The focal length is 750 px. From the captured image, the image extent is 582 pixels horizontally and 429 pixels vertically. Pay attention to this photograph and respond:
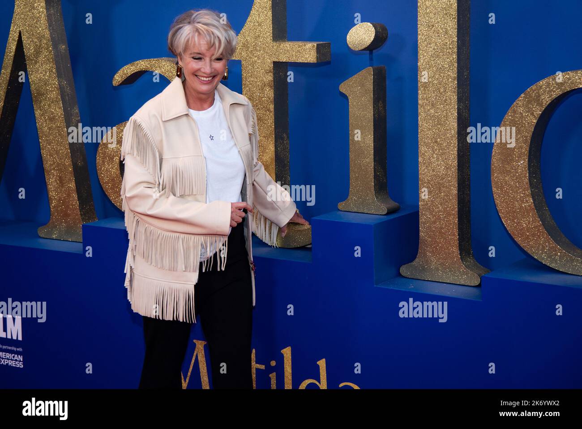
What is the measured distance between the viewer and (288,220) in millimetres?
2711

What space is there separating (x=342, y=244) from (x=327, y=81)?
74cm

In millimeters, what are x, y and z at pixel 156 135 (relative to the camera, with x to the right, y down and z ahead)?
(-416, -244, 2318)

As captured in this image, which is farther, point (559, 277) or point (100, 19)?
point (100, 19)

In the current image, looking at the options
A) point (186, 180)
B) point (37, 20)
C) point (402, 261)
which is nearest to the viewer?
point (186, 180)

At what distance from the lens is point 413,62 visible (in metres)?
2.84

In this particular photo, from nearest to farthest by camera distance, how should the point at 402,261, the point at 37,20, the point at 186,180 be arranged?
the point at 186,180 < the point at 402,261 < the point at 37,20

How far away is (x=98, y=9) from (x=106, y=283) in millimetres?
1362

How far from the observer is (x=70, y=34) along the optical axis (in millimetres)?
3754

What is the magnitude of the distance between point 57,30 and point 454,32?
6.07 ft

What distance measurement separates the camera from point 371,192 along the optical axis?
2789 millimetres

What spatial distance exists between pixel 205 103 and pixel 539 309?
125 centimetres

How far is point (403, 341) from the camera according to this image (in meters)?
2.64

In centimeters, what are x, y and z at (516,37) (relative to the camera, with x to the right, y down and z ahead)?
(79, -62, 262)

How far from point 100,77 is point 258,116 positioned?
1.11m

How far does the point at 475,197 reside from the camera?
282 cm

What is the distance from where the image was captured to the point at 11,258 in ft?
11.4

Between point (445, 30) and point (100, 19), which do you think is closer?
point (445, 30)

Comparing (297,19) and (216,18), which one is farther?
(297,19)

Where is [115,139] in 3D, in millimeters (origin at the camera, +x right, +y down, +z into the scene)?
(-763, -328, 3264)

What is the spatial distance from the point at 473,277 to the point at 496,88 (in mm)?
684

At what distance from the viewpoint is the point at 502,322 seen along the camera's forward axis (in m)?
2.44

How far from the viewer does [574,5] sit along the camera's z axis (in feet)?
8.18
